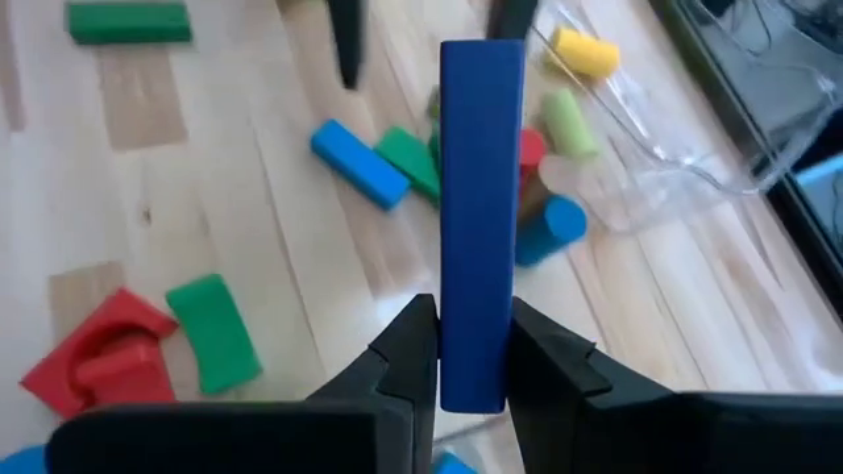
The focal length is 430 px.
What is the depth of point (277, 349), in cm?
26.2
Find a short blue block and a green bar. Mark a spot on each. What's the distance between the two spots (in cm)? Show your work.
Short blue block: pixel (352, 158), depth ~ 30.2 cm
Green bar: pixel (103, 24), depth ~ 29.0 cm
Difference in the image plane ~ 19.3 cm
Depth difference = 30.2 - 29.0 = 1.2 cm
Straight-line distance = sqrt(difference in the image plane**2 + depth difference**2) = sqrt(19.3**2 + 1.2**2) = 19.3 cm
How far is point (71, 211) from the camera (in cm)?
25.8
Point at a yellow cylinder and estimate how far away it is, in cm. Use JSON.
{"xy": [589, 54], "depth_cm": 38.4}
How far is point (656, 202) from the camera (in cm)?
38.0
